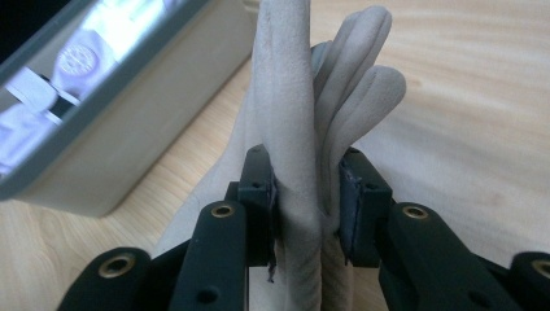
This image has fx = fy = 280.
Input: How far away from the viewer does the point at 400,152 sit in cm? Tell me briefly.
Output: 18.6 cm.
Input: Need the camera-distance difference: the point at 23,222 minus the point at 365,110. In cm, please. Tell me briefly.
Output: Around 19.9 cm deeper.
Input: Between the point at 311,182 and the point at 365,110, how far is it in cm? Tell me briefly.
Output: About 3.2 cm, straight-line.
Input: If you measured from the camera, would the point at 370,217 or the point at 193,163 be closer? Tell me briefly.
Output: It's the point at 370,217.
